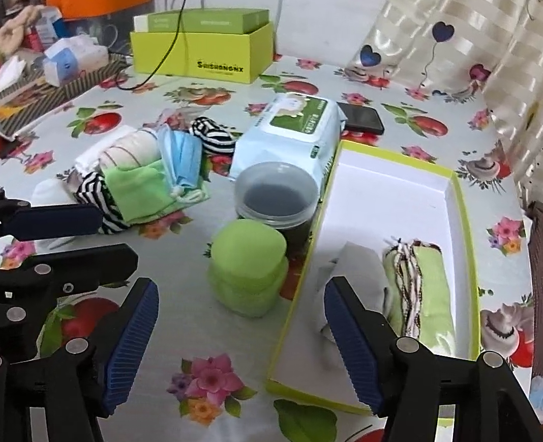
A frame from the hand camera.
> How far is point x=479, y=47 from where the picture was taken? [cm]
41.6 cm
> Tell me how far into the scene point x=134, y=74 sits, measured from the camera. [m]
0.567 m
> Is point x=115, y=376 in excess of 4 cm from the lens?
Yes
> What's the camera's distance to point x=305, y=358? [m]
0.212 m
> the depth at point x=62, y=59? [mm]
491 mm
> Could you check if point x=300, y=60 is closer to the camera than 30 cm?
No
